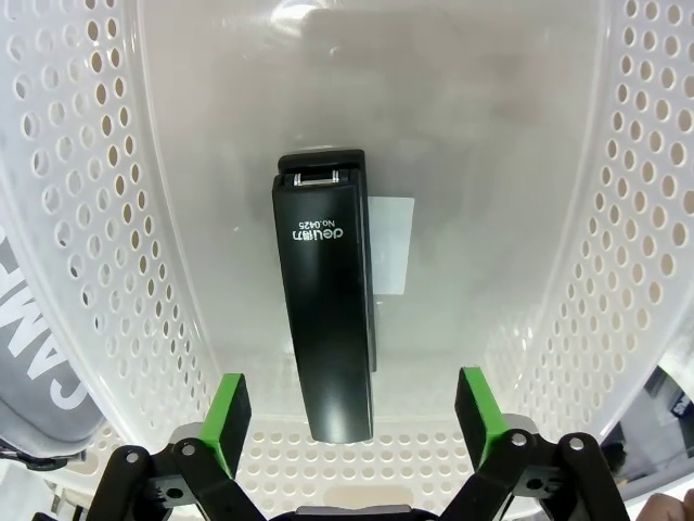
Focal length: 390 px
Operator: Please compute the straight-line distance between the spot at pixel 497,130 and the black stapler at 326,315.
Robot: 0.096 m
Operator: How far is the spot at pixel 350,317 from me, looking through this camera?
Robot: 0.144 m
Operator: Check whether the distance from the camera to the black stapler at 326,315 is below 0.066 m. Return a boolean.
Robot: false
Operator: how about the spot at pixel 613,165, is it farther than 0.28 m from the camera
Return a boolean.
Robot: false
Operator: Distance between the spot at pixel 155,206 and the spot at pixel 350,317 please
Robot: 0.095 m
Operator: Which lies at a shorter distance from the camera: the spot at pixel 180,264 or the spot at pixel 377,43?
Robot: the spot at pixel 377,43
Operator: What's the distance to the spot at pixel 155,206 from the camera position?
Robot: 0.153 m
